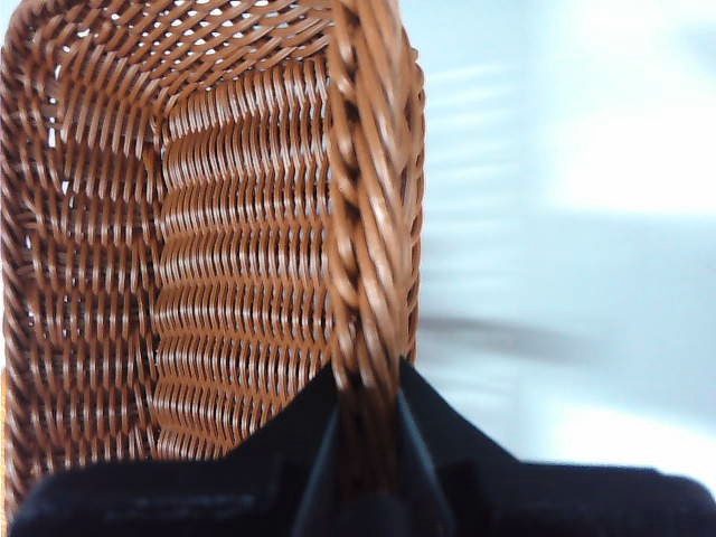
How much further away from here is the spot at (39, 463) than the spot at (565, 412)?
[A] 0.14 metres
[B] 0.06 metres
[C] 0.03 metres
[C]

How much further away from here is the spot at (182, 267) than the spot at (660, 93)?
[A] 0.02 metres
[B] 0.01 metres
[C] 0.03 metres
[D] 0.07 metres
[D]

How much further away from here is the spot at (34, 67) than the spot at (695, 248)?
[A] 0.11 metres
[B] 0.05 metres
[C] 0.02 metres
[B]

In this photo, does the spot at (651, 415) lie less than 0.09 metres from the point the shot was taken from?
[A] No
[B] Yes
[A]

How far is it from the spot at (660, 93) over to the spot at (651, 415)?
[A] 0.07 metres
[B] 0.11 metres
[B]

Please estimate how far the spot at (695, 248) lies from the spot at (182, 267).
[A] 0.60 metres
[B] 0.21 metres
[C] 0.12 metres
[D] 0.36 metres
[B]

